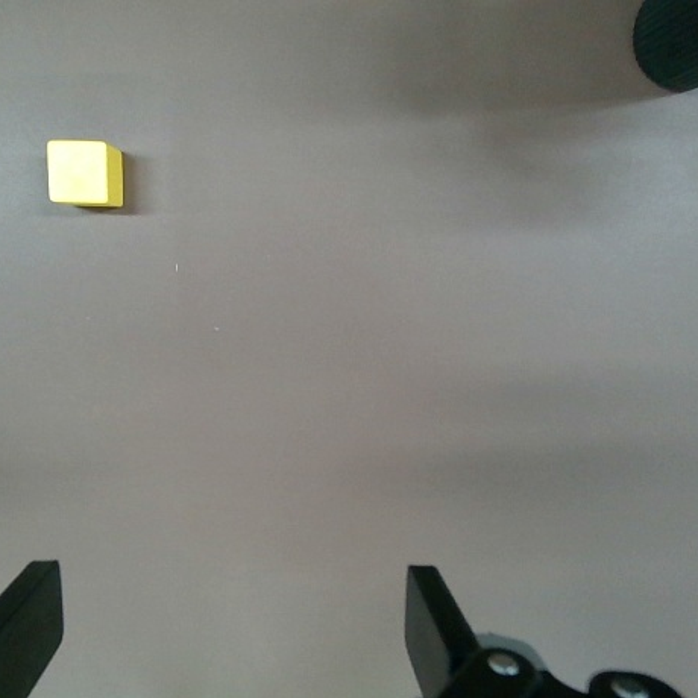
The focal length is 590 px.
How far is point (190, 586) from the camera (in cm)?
61.0
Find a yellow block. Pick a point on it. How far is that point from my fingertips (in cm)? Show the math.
Where the fingertips would meet: pixel (239, 580), depth ~ 16.4 cm
Yellow block: pixel (84, 167), depth ~ 48.4 cm
Forward = object depth - fingertip depth = 48.4 - 16.4 = 32.0 cm
Right of the fingertips ~ -15.0 cm
Down from the fingertips ~ -22.5 cm
Distance = sqrt(forward**2 + right**2 + down**2) = sqrt(32.0**2 + (-15.0)**2 + (-22.5)**2) = 41.9 cm
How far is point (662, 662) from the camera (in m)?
0.616
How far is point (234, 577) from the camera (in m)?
0.606
